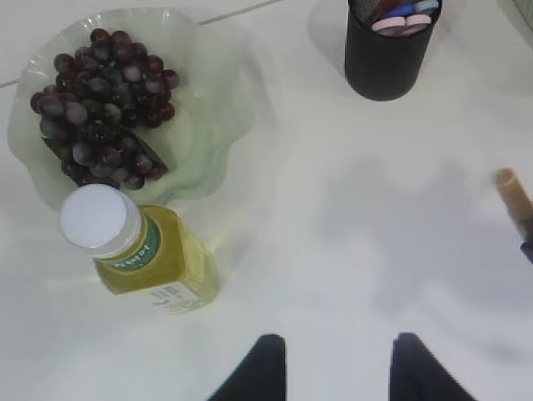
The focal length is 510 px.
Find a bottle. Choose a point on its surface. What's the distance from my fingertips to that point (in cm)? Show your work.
Where the fingertips would meet: at (337, 369), depth ≈ 12.0 cm
Bottle: at (143, 250), depth ≈ 32.6 cm
Forward = object depth - fingertip depth = 32.6 - 12.0 = 20.6 cm
Right of the fingertips ≈ -11.9 cm
Down from the fingertips ≈ -2.1 cm
Total distance = √(forward² + right² + down²) = √(20.6² + (-11.9)² + (-2.1)²) = 23.9 cm
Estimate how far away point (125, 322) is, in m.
0.475
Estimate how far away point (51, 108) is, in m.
0.421
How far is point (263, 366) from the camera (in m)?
0.099
